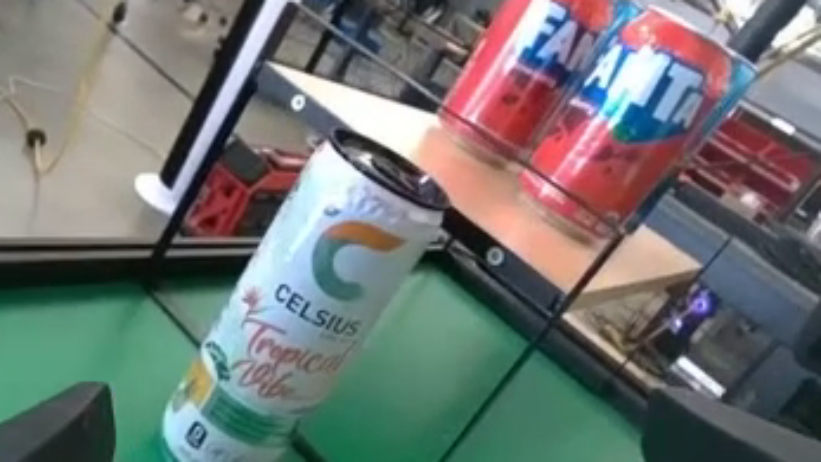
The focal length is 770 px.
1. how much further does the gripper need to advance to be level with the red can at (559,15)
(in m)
0.391 m
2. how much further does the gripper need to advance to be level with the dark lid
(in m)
0.199 m
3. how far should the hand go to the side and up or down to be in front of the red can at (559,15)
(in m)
0.137 m to the right and 0.051 m up
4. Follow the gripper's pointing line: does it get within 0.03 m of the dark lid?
Yes
